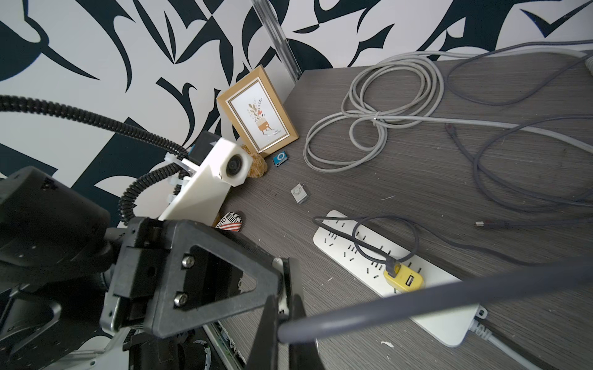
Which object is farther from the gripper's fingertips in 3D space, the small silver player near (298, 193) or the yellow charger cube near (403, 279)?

small silver player

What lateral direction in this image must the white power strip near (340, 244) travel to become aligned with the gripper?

left

